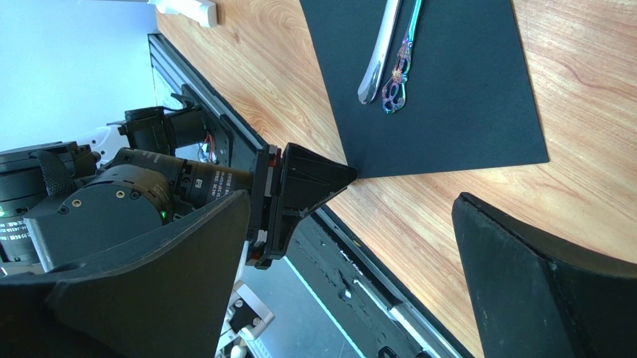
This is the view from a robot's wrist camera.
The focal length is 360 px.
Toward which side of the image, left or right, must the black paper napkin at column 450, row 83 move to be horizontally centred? Left
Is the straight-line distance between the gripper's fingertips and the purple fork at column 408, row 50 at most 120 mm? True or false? False
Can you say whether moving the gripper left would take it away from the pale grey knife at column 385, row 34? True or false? True
